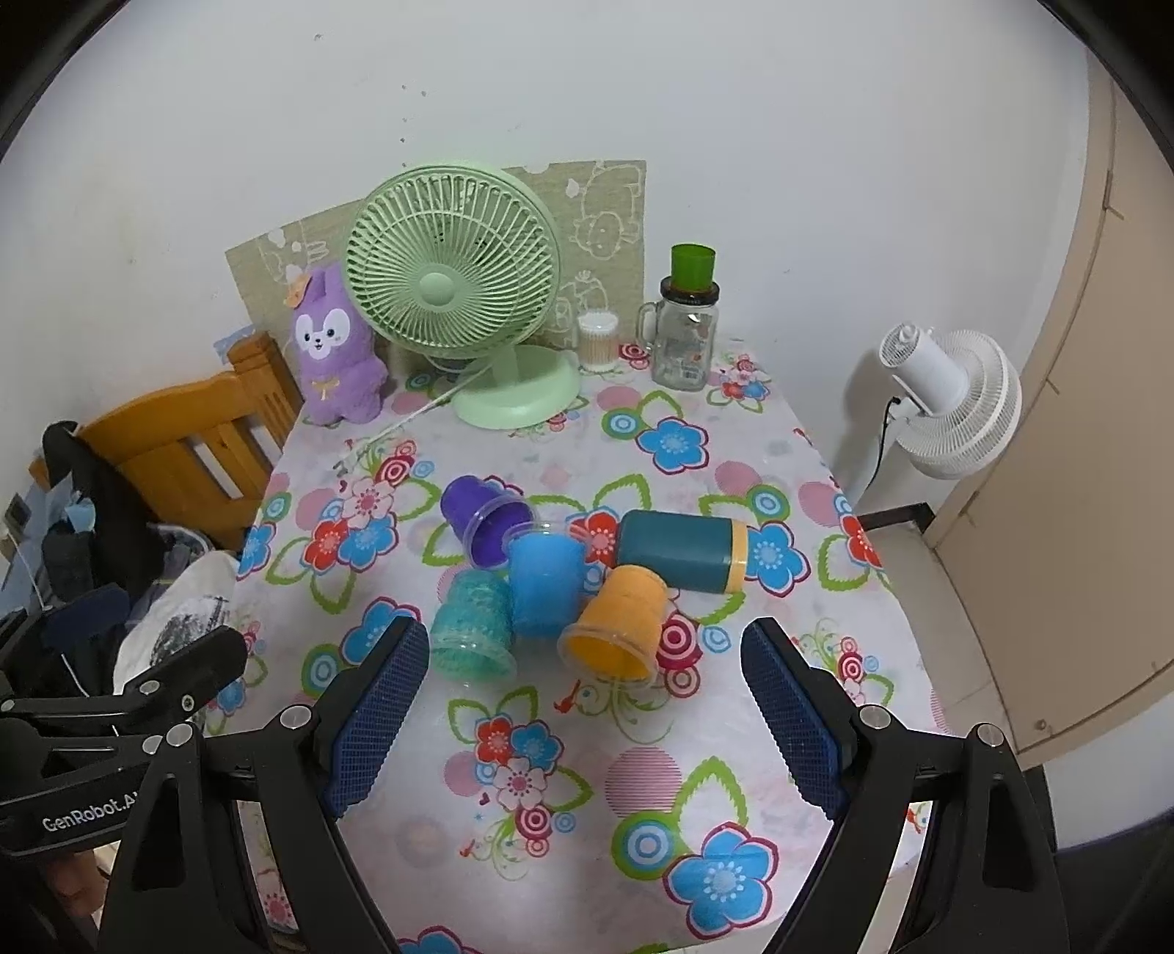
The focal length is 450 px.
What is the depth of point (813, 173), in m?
0.465
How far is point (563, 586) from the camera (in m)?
0.349
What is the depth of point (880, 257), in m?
0.568
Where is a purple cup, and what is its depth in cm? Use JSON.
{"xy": [478, 511], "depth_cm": 36.9}
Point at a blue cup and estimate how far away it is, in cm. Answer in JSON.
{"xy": [548, 571], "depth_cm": 34.9}
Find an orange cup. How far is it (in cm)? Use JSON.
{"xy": [613, 641], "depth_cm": 29.1}
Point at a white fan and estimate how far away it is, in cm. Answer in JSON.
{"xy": [960, 412], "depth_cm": 55.0}
